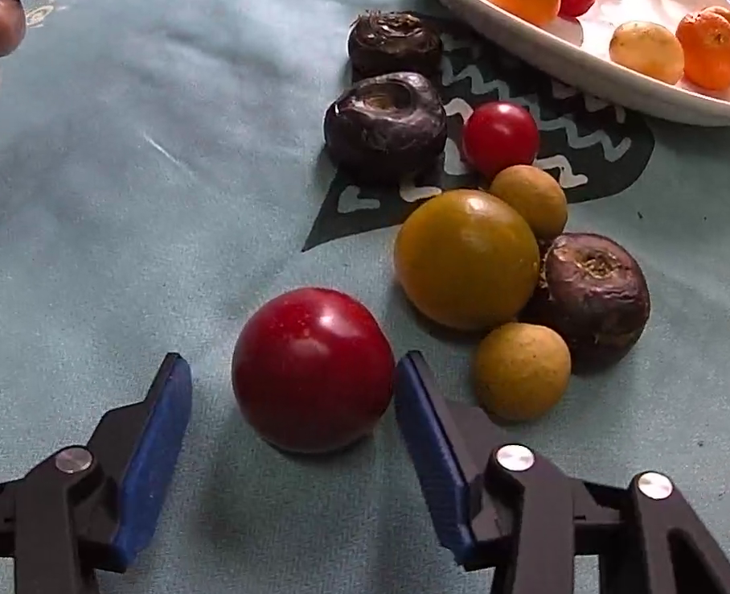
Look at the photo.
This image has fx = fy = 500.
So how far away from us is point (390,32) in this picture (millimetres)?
Approx. 194 millimetres.
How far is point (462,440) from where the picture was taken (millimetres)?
Approx. 88 millimetres.
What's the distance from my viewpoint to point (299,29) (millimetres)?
Approx. 221 millimetres.
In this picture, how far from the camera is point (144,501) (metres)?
Approx. 0.077 metres.
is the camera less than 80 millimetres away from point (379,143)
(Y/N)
N.
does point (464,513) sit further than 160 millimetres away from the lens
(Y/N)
N.
